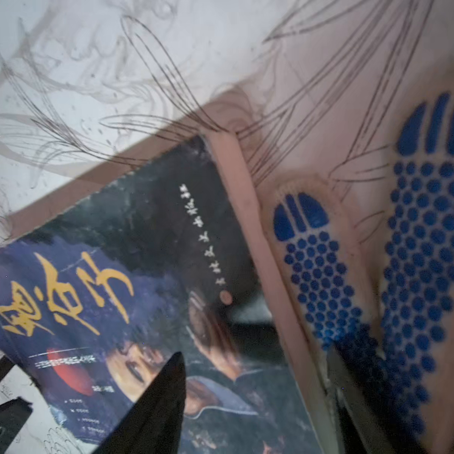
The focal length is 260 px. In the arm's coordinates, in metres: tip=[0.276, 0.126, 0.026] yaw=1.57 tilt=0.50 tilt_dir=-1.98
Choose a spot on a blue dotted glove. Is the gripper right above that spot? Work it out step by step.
Blue dotted glove: at (426, 243)
Where the gripper would land: (256, 362)
Gap right in the picture ≈ 0.045 m
Gap up in the picture ≈ 0.053 m
Picture right, in the arm's axes = (cos(yaw), sin(yaw)) = (cos(1.57), sin(1.57)) = (0.001, 1.000)
Picture up, in the arm's axes = (-sin(yaw), cos(yaw)) = (-1.000, 0.001)
Move = gap right × picture right + gap up × picture up = 0.045 × (0.001, 1.000) + 0.053 × (-1.000, 0.001) = (-0.053, 0.045) m
Goal = tip + move = (0.276, 0.126) + (-0.053, 0.045) = (0.223, 0.171) m
Distance to move = √((-0.053)² + 0.045²) = 0.070 m
Lined up (within 0.02 m)? 0.070 ≥ 0.02, so no
